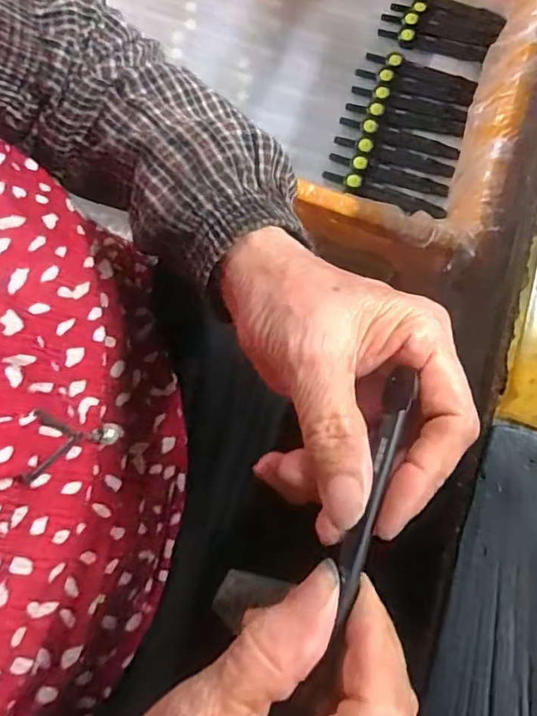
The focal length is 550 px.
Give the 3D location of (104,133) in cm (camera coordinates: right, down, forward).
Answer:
(-8.5, -12.2, 29.1)

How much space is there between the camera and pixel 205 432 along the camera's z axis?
0.439 meters

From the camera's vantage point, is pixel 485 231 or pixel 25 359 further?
pixel 485 231

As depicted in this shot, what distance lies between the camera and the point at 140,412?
0.339 meters

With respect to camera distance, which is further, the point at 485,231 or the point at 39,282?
the point at 485,231

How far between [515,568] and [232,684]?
11.0 centimetres

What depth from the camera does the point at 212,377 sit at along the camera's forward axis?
437 millimetres

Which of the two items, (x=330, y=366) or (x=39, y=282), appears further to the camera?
(x=39, y=282)

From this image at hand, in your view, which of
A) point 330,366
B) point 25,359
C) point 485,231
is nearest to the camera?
point 330,366

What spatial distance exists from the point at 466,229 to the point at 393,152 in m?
0.190

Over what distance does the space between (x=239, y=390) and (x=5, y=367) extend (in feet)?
0.667

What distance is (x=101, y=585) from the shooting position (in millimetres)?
319

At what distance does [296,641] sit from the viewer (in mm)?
188

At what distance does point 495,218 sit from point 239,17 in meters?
0.398

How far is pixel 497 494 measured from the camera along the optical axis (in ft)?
0.740

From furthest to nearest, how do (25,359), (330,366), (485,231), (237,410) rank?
(237,410)
(485,231)
(25,359)
(330,366)

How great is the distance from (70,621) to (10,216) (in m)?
0.191

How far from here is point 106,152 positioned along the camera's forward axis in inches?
11.14

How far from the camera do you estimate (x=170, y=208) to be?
0.254m

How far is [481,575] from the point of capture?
0.227 m

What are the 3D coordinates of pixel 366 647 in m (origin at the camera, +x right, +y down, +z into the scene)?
(0.032, 0.081, 0.185)

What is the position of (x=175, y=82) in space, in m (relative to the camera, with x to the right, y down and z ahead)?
(-0.051, -0.153, 0.288)

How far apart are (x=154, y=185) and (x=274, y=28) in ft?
1.348
